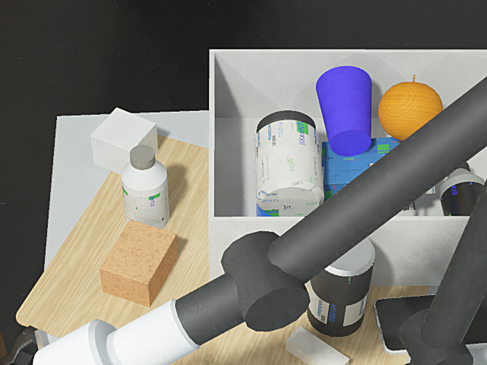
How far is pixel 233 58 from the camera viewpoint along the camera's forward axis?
1.255 metres

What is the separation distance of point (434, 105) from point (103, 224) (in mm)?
437

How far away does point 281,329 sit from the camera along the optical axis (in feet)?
3.581

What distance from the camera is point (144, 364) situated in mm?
741

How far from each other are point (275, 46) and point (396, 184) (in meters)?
1.879

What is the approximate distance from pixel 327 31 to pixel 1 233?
41.52 inches

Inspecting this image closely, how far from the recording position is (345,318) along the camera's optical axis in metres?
1.054

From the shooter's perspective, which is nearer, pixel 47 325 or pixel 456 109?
pixel 456 109

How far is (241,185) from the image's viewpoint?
4.078ft

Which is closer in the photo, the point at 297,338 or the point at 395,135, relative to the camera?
the point at 297,338

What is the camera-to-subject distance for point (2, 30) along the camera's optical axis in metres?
2.562

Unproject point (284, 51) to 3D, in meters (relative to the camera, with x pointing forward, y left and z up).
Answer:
(1.250, -0.054, 0.173)

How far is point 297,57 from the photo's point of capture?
4.119 feet

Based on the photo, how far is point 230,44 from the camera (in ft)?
8.332

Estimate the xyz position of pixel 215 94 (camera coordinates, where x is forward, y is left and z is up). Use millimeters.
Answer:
(1300, 38, 120)

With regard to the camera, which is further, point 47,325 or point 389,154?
point 47,325

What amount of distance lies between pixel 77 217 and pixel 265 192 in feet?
0.836

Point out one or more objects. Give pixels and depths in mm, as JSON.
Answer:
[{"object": "jar", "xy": [288, 164], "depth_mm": 1115}, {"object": "can", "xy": [342, 292], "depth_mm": 1018}]
